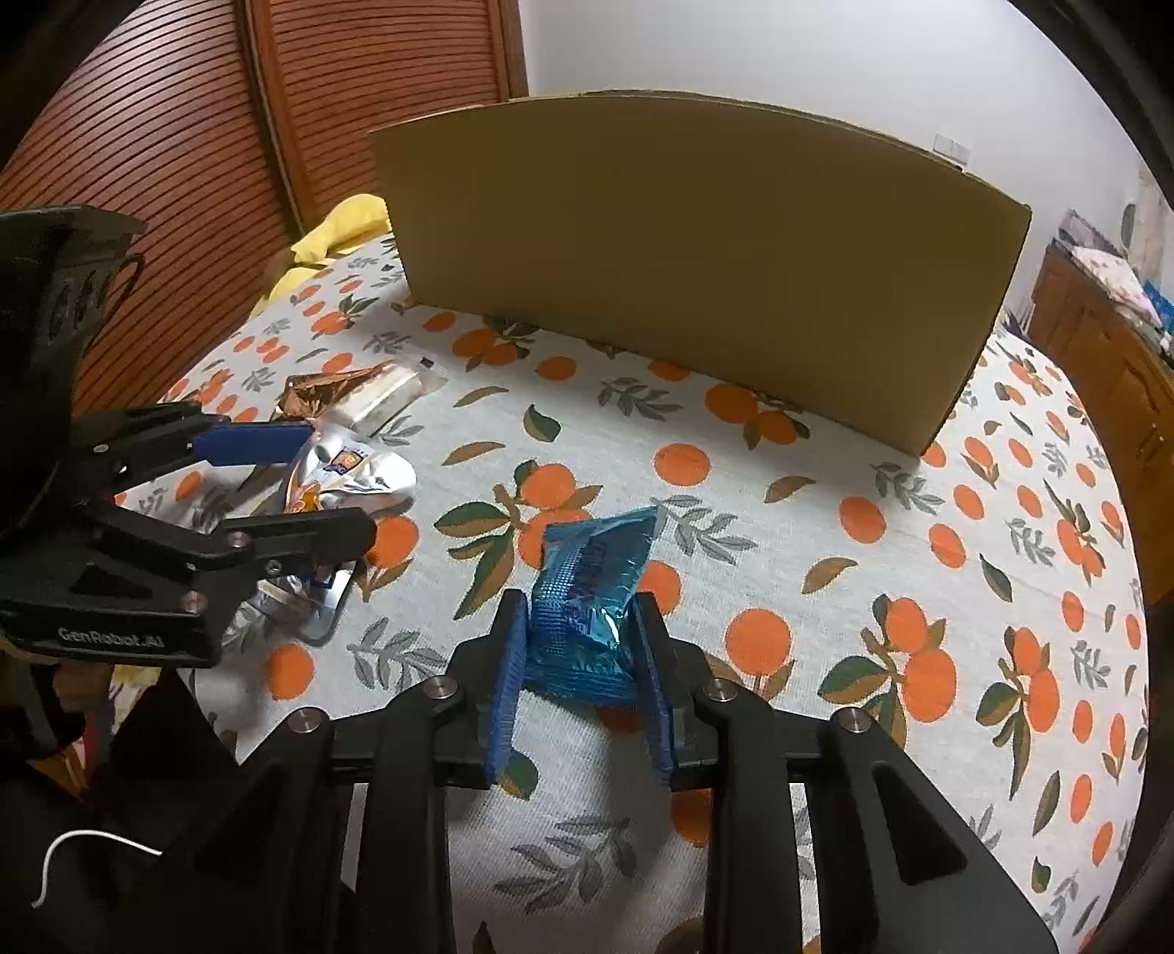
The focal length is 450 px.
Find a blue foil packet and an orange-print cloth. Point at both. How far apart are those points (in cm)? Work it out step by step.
Blue foil packet: at (593, 561), depth ≈ 12.3 cm
Orange-print cloth: at (776, 511), depth ≈ 15.1 cm
Difference in the image plane ≈ 6.8 cm
Depth difference = 15.1 − 12.3 = 2.8 cm
Straight-line distance = √(difference in the image plane² + depth difference²) = √(6.8² + 2.8²) = 7.4 cm
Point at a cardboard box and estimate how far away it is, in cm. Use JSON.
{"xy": [817, 263], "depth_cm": 13.0}
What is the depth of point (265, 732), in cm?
10.7
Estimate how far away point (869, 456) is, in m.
0.163
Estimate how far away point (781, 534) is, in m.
0.144
